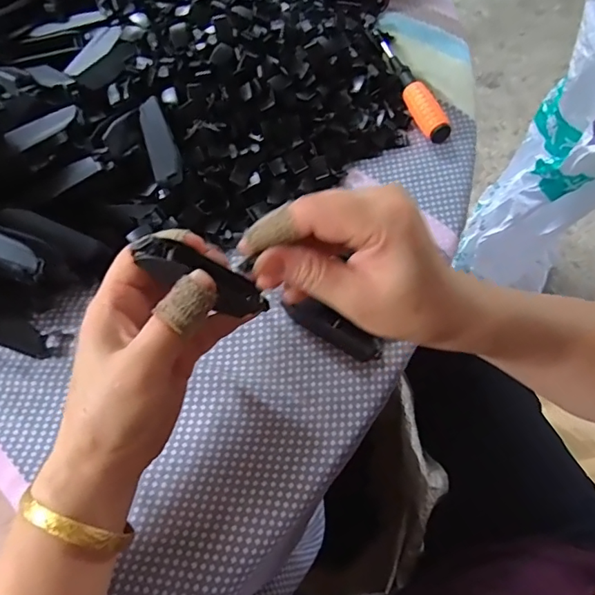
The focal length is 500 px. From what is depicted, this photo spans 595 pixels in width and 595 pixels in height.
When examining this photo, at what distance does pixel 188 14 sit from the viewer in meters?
0.39

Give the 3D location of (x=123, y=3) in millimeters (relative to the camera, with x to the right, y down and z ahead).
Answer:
(-144, -244, 411)

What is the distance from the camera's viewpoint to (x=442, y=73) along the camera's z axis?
17.68 inches

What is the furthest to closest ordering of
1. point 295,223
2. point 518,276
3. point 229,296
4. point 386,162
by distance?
point 518,276 → point 386,162 → point 229,296 → point 295,223

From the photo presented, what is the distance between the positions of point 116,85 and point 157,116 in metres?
0.04

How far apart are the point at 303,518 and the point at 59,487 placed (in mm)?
137

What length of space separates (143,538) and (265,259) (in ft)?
0.59

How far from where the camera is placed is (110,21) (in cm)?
40.3

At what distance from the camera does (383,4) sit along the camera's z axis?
48.0 cm

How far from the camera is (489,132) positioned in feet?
4.88

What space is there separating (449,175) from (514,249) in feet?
2.44

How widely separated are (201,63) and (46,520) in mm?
317

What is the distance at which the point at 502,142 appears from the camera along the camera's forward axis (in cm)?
147.7

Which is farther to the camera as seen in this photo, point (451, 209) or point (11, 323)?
point (451, 209)

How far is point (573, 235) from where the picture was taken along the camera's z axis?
1306mm

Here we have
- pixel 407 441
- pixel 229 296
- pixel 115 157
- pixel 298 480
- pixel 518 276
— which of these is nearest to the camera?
pixel 229 296

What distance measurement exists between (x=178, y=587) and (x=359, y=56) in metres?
0.42

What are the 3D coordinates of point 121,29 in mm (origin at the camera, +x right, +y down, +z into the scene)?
(-140, -213, 395)

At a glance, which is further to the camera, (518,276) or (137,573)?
(518,276)

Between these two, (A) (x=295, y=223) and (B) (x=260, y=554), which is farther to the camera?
(B) (x=260, y=554)

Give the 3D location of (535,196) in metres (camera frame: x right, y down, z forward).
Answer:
(0.440, -0.187, 0.916)

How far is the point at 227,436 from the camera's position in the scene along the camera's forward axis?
1.014 ft

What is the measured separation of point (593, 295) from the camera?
1.25 meters
